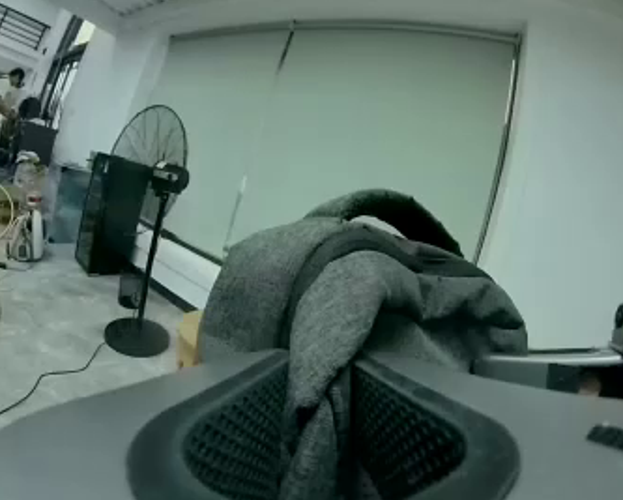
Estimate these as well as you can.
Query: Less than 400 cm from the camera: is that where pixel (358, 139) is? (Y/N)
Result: Y
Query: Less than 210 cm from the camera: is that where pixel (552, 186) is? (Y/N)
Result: Y
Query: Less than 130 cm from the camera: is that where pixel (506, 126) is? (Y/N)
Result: N
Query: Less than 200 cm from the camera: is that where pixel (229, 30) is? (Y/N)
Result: N
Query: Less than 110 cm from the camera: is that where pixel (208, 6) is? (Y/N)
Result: N
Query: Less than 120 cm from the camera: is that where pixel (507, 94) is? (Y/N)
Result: N
